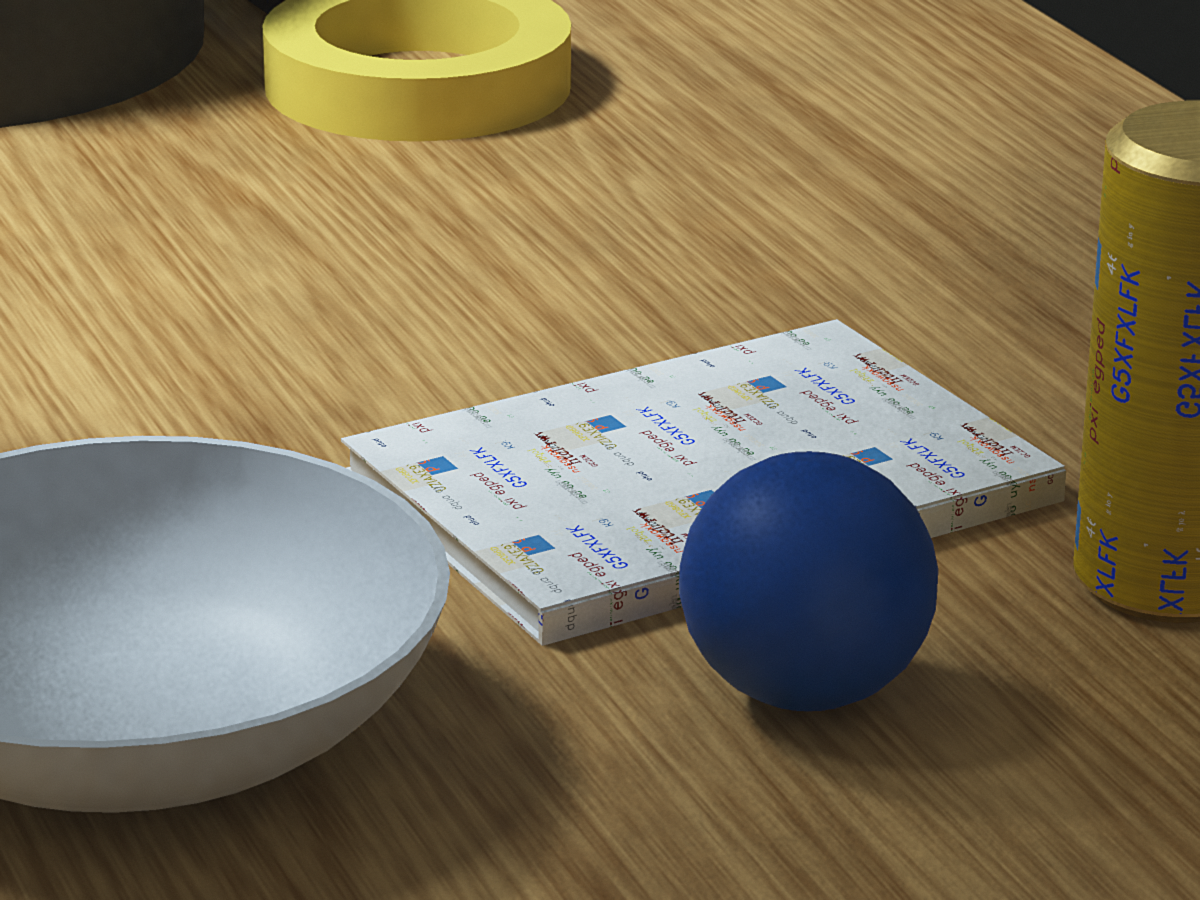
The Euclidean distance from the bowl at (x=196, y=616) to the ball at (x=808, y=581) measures 174 millimeters.
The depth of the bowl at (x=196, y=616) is 957 millimeters.
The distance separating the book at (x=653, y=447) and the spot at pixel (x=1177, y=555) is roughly 164 millimeters.
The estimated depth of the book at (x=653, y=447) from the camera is 1043 millimeters.
